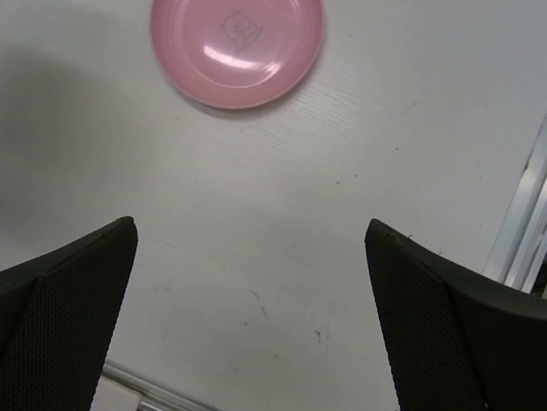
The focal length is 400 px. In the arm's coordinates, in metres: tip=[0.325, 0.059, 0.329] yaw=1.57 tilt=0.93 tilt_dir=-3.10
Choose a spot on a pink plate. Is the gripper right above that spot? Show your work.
Pink plate: at (238, 7)
Going straight down, the gripper lands at: (278, 207)
Offset right in the image ~ -0.048 m
Offset up in the image ~ 0.237 m
Image right, in the arm's axes = (cos(yaw), sin(yaw)) = (cos(1.57), sin(1.57)) = (0.001, 1.000)
Image up, in the arm's axes = (-sin(yaw), cos(yaw)) = (-1.000, 0.001)
Move = offset right * image right + offset up * image up = -0.048 * (0.001, 1.000) + 0.237 * (-1.000, 0.001) = (-0.237, -0.048) m
Goal = tip + move = (0.325, 0.059) + (-0.237, -0.048) = (0.088, 0.011) m
Length of the move = sqrt((-0.237)**2 + (-0.048)**2) = 0.242 m
Lined up (within 0.02 m)? 0.242 >= 0.02, so no
